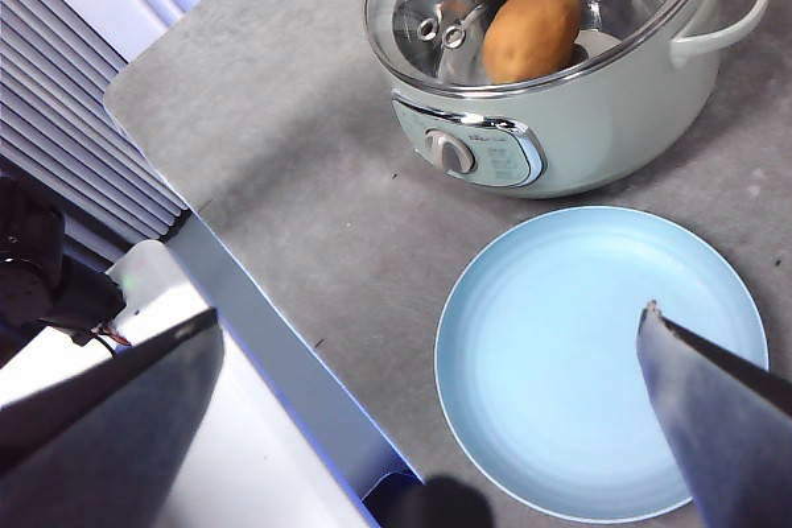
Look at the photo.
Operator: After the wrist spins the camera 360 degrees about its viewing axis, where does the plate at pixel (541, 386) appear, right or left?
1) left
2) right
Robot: 2
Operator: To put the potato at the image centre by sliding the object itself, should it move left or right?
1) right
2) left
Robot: 2
